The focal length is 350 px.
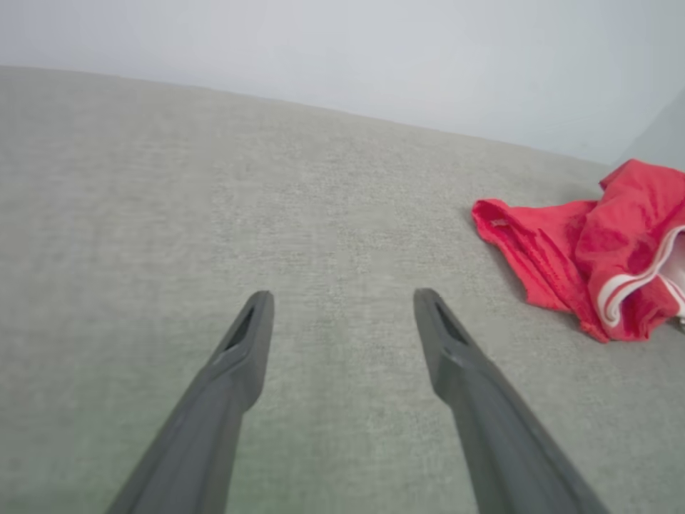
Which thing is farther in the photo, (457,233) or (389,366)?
(457,233)

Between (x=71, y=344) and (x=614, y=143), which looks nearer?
(x=71, y=344)

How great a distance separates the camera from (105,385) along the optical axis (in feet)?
0.463

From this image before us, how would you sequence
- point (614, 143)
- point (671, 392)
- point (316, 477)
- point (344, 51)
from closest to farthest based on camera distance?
point (316, 477), point (671, 392), point (344, 51), point (614, 143)

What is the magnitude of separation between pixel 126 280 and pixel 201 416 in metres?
0.133

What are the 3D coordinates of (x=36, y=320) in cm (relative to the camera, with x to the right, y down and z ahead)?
(-13.3, 2.8, 15.0)

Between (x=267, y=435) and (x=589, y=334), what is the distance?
0.198 meters

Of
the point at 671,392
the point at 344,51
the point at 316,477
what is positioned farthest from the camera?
the point at 344,51

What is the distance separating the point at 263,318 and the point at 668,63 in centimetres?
79.2

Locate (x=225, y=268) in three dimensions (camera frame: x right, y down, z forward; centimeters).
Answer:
(-6.2, 0.6, 18.7)

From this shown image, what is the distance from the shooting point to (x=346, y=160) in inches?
10.94

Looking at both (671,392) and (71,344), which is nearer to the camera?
(71,344)

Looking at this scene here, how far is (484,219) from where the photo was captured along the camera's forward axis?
25.3cm

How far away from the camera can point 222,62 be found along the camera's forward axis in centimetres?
42.5

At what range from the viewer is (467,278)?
22.0 cm

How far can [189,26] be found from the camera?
0.388m

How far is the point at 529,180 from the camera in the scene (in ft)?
1.087

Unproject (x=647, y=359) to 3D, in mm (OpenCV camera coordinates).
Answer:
(192, 65, 215)

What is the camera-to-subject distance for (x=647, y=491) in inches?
6.63

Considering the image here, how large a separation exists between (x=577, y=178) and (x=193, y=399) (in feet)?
1.406

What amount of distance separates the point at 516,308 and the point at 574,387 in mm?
51

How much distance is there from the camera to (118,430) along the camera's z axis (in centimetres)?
13.4

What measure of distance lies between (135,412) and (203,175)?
5.79 inches
